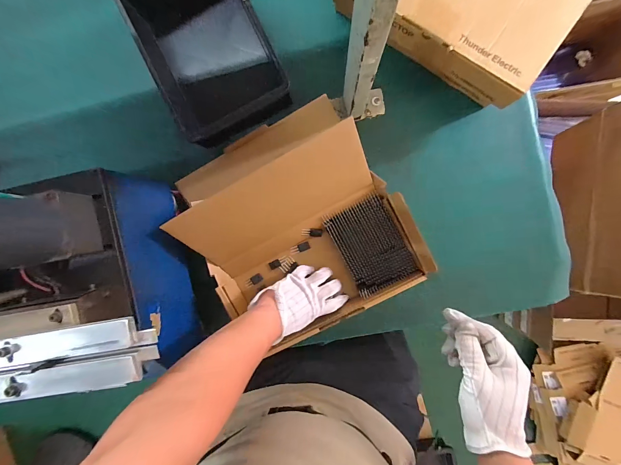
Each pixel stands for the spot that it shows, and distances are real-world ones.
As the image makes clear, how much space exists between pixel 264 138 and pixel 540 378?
1.45 meters

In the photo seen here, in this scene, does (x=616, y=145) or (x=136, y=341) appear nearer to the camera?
(x=136, y=341)

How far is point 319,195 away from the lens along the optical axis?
1.557 feet

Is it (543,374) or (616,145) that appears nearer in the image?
(616,145)

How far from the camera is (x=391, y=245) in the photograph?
0.49 m

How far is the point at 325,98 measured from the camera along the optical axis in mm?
492

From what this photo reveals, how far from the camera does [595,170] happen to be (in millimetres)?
706

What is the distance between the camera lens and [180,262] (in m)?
0.51

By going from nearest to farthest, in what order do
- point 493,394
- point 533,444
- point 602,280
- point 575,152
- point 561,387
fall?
point 493,394 < point 602,280 < point 575,152 < point 561,387 < point 533,444

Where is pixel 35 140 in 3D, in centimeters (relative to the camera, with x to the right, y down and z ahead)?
(-60.0, -20.2, 60.4)

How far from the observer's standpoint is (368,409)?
1.400 feet

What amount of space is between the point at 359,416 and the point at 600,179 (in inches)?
32.24

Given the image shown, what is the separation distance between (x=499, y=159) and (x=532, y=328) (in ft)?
2.76

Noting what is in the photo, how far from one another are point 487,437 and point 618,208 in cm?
71.2

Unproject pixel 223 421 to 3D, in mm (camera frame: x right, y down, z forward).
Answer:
(-85, 185, 270)

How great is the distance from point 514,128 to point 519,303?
12.79 inches

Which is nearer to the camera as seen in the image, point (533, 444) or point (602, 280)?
point (602, 280)

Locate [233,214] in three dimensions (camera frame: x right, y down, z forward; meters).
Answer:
(-0.133, -0.032, 0.475)

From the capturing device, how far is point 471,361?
305mm

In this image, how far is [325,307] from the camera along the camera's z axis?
1.557ft

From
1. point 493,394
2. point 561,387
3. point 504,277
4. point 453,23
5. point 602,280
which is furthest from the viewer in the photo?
point 561,387

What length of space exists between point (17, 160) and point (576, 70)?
1.88m

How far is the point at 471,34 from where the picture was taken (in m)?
0.41
